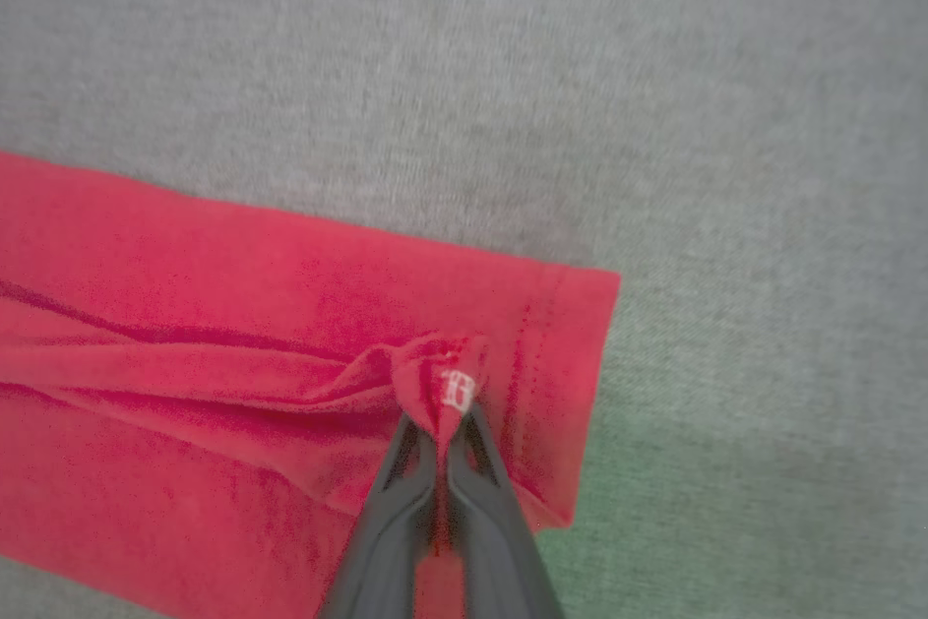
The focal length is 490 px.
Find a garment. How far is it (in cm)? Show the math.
Position in the image: (93, 270)
Opposite edges: (127, 598), (209, 200)
Span in the image = √((209 - 127)² + (598 - 200)²) = 406 px
Real span ≈ 11.5 cm
Distance from the camera = focal length · real span / span in the image = 490 · 11.5 / 406 = 13.9 cm
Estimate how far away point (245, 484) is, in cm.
13.3
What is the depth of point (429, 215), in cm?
13.8
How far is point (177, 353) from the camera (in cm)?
13.1
